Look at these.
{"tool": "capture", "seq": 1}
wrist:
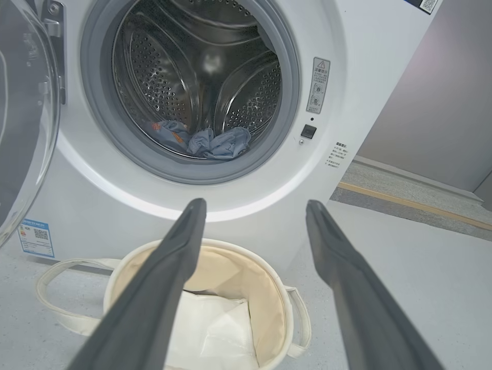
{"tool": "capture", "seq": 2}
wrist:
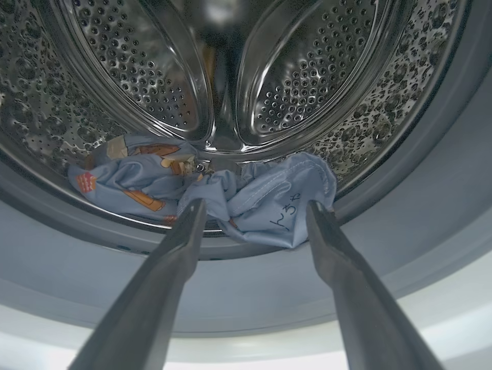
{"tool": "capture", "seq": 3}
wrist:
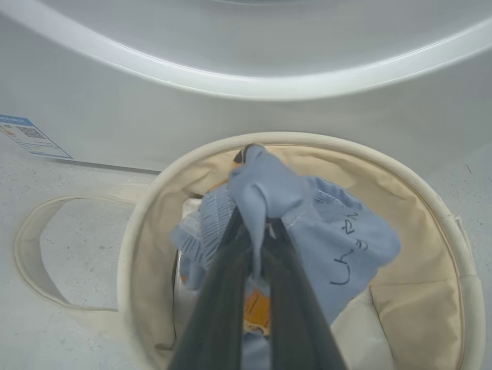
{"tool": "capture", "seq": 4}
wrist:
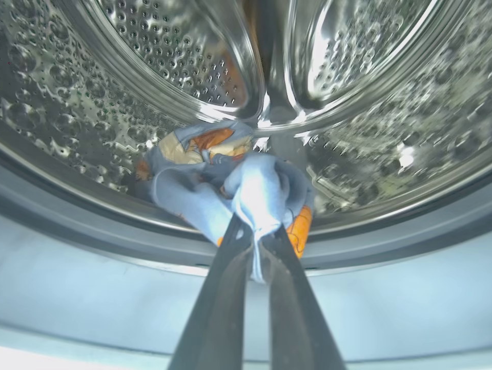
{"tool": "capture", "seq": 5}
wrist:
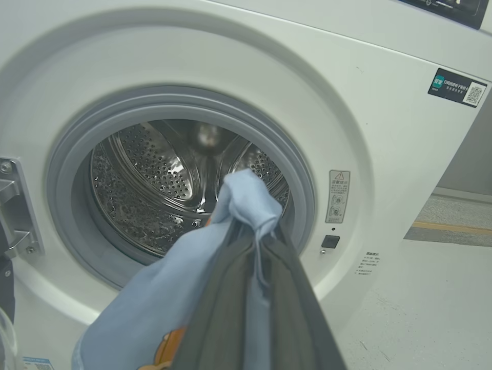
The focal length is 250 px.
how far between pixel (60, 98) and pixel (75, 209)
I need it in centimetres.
15.0 cm

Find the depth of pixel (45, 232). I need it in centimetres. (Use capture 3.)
42.8 cm

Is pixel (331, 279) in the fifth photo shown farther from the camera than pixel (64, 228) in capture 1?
no

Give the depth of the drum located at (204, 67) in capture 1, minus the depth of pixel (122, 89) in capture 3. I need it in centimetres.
46.1 cm

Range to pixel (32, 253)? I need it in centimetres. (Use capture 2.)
19.5 cm

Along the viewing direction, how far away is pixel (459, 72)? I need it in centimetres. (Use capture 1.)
117.4 cm

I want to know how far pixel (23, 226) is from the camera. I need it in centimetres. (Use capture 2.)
20.0 cm

